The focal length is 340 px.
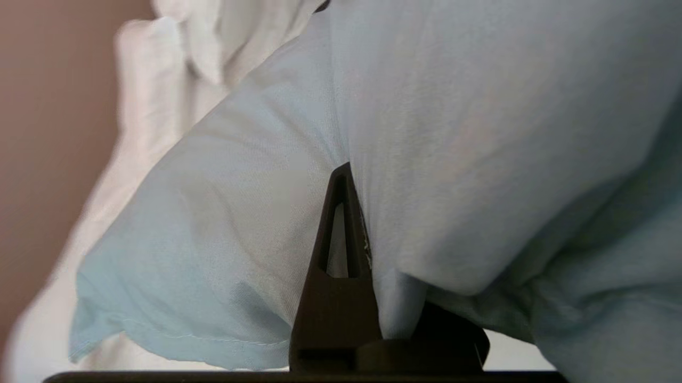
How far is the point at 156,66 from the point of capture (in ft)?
2.73

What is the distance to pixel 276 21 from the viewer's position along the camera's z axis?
2.902ft

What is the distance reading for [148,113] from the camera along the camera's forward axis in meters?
0.89

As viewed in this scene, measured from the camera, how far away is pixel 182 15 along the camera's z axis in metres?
0.77

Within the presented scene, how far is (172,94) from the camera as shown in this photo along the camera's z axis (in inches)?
34.89

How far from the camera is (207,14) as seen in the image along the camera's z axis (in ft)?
2.50

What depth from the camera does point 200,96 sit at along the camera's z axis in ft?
3.11

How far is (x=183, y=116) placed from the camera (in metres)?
0.93

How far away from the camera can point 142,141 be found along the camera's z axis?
896 mm
